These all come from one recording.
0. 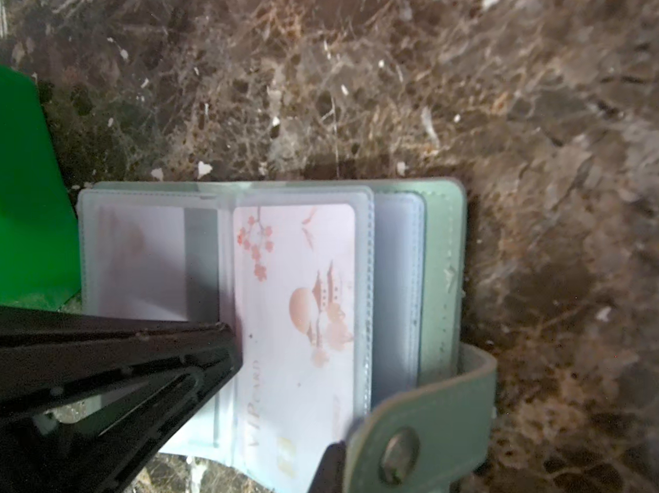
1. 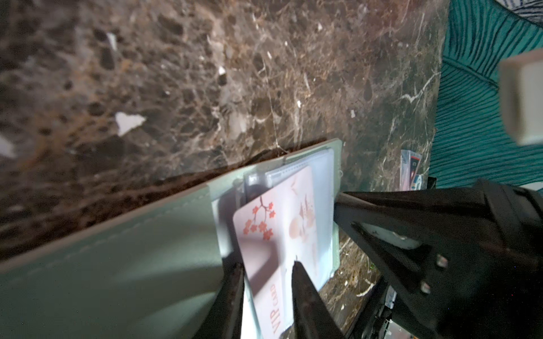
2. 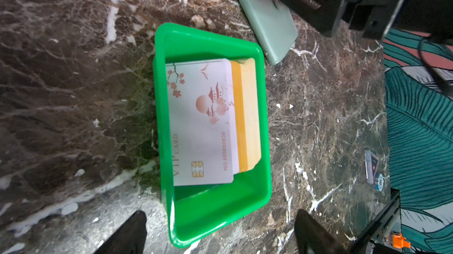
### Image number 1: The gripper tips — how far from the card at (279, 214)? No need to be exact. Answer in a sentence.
The card at (279, 214) sits 3 cm from the gripper's fingertips.

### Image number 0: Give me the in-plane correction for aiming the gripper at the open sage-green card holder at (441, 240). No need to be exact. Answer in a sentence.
In the wrist camera view, aligning the jaws with the open sage-green card holder at (441, 240) takes a move of 2 cm to the right and 5 cm up.

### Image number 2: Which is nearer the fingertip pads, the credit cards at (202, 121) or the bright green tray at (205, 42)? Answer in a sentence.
Measured against the credit cards at (202, 121) and the bright green tray at (205, 42), the gripper tips sit closer to the credit cards.

